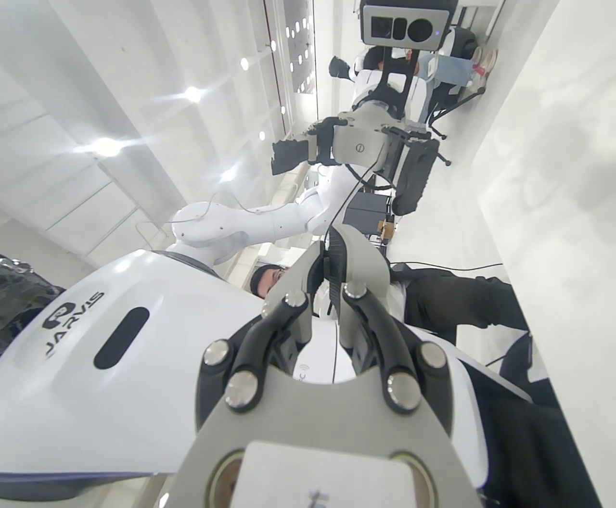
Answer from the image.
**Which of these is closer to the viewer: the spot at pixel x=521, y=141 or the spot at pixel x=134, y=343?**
the spot at pixel x=134, y=343

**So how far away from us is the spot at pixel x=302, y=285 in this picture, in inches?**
3.7 in

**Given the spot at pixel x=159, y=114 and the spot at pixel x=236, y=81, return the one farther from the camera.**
the spot at pixel x=236, y=81

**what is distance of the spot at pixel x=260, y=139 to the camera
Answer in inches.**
189.8 in

